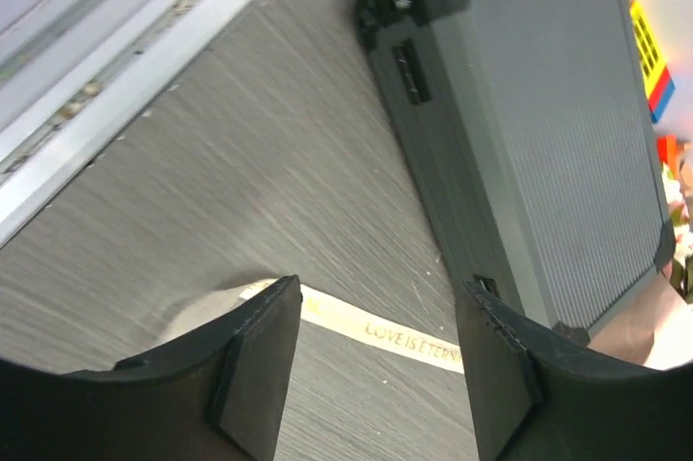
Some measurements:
- To push the black case at (508, 75) off the farther of the photo's left and right edges, which side of it do I poke, right or left?
- right
- If one sentence says the black case at (508, 75) is not left of centre and another says the black case at (508, 75) is not right of centre, which sentence is wrong, the first or the second?
- the second
